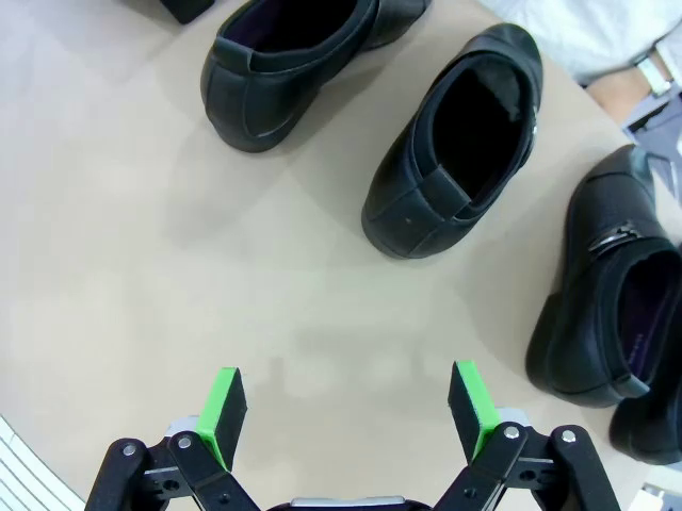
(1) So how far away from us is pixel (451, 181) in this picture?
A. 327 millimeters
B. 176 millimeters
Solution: B.
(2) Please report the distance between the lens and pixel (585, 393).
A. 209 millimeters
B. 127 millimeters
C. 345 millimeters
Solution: A.
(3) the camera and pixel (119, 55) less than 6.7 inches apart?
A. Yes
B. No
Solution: B.
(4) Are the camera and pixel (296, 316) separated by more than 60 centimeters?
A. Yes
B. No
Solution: B.
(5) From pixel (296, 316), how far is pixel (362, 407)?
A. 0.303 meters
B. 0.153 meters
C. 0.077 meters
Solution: C.
